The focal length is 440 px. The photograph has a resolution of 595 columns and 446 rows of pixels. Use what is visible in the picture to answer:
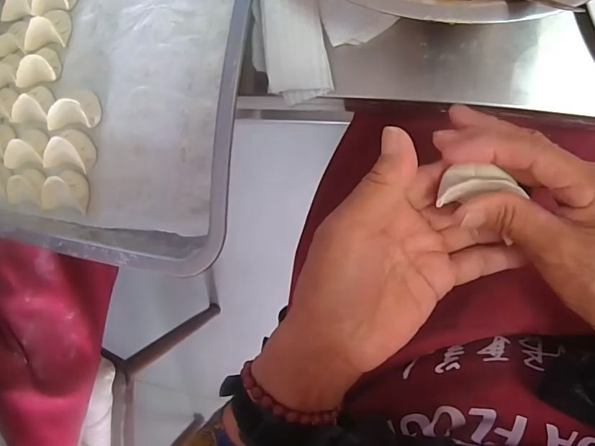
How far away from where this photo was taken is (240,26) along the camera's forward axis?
0.883 feet

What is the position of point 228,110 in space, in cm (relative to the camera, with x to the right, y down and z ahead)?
(-4.6, -6.9, 27.4)

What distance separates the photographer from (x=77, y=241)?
12.43 inches

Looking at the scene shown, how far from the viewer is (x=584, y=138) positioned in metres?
0.351

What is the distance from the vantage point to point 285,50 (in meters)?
0.284

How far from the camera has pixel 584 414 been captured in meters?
0.224

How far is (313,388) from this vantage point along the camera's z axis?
0.234 m

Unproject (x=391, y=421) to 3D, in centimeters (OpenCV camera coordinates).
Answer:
(5.8, 14.0, 28.3)

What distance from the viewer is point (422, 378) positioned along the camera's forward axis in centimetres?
29.3

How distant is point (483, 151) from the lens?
0.655ft

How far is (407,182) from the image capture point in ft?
0.696

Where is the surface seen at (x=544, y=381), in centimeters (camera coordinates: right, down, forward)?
(15.0, 10.5, 23.6)
